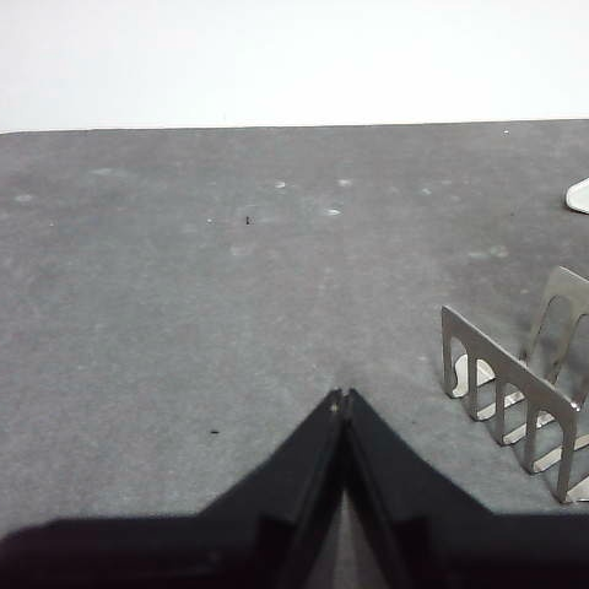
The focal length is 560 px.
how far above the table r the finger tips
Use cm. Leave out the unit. 11.9
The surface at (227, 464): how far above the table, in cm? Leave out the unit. 0.0
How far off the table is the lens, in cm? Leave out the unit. 21.4
